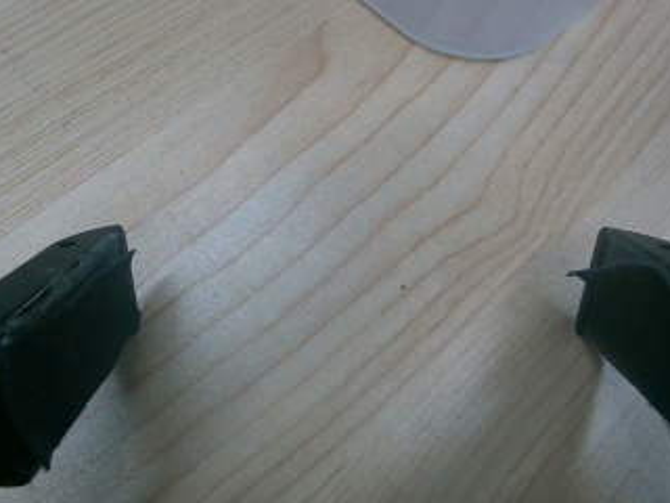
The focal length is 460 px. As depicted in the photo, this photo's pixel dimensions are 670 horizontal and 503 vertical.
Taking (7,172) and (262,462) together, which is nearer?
(262,462)

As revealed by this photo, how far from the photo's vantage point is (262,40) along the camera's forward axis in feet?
0.407

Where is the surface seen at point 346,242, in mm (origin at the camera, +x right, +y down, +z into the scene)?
(2, -2, 102)

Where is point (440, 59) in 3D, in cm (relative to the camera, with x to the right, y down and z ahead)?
(2.9, -5.2, 12.4)

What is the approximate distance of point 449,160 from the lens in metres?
0.111

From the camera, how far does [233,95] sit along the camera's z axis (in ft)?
0.383

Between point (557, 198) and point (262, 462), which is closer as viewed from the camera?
point (262, 462)

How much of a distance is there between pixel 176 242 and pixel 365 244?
0.139 ft

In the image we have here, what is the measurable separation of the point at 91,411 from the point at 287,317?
0.139 ft

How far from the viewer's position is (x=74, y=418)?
6.5 centimetres

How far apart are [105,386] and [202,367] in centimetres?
1.9

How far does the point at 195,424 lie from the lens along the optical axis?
87mm

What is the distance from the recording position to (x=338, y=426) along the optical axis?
0.087 m

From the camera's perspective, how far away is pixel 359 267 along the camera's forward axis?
100 millimetres

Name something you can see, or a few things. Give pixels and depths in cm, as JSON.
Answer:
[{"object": "box", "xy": [480, 22], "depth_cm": 12.9}]

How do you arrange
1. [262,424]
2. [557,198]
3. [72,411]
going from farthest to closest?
1. [557,198]
2. [262,424]
3. [72,411]

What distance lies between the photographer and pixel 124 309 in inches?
3.13

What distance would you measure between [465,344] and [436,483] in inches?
1.06
